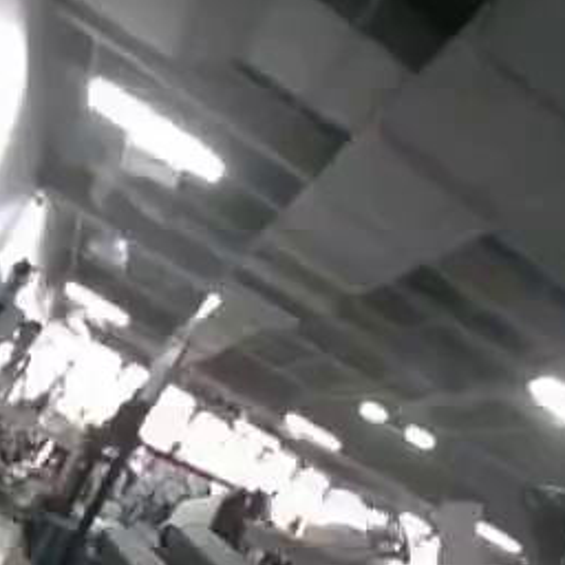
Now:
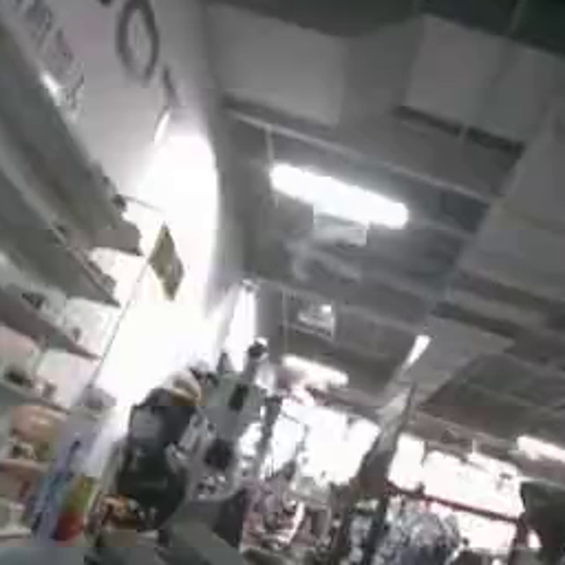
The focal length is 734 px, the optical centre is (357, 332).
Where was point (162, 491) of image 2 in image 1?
out of view
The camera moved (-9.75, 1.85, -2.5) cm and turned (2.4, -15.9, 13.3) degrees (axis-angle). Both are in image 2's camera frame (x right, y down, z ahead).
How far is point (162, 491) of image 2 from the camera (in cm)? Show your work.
Match in image 1: out of view, so can't triangulate
Estimated depth ≈ 615.4 cm
